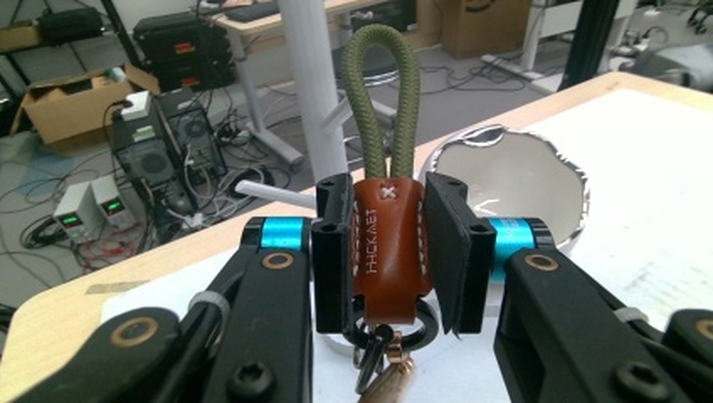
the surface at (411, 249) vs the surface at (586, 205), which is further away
the surface at (586, 205)
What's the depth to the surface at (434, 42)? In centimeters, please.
around 276 cm
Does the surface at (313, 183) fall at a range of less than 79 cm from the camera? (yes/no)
no
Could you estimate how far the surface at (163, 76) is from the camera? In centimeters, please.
around 226 cm
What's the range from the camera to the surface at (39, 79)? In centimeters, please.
around 230 cm
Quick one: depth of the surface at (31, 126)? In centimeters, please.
around 221 cm
